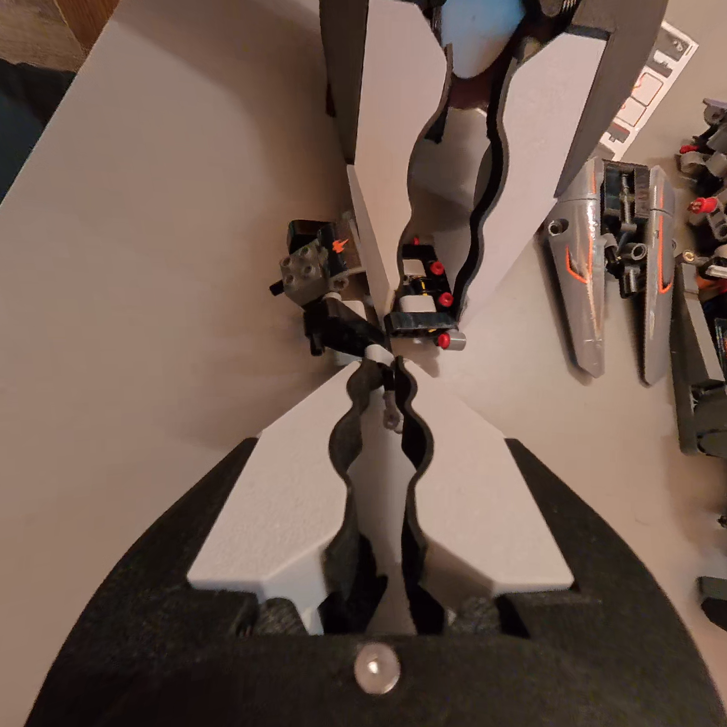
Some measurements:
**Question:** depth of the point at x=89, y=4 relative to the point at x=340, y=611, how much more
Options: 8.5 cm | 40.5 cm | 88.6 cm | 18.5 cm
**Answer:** 40.5 cm

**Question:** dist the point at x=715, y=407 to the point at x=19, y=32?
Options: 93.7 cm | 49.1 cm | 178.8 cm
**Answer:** 178.8 cm

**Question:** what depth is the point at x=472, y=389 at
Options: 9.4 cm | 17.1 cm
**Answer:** 17.1 cm

